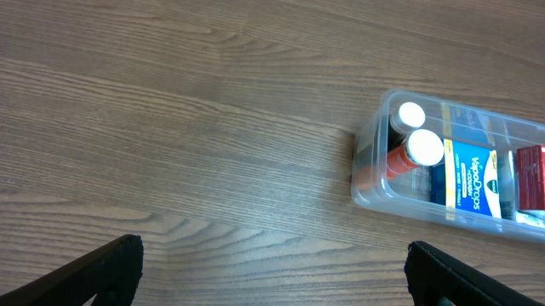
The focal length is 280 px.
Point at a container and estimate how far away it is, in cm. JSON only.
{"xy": [468, 124], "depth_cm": 34.5}
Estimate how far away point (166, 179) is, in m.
0.340
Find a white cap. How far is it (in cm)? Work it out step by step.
Position in the image: (424, 144)
Edge pixels: (406, 147), (443, 147)
Apparent size = 443 - 406 = 37 px
Real size ≈ 3.5 cm
Depth = focal length · real size / apparent size = 280 · 3.5 / 37 = 26.5 cm
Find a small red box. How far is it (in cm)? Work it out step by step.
Position in the image: (530, 155)
Edge pixels: (530, 146), (530, 209)
Apparent size = 209 - 146 = 63 px
Real size ≈ 8.2 cm
Depth = focal length · real size / apparent size = 280 · 8.2 / 63 = 36.4 cm
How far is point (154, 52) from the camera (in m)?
0.393
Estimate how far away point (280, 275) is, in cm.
32.6
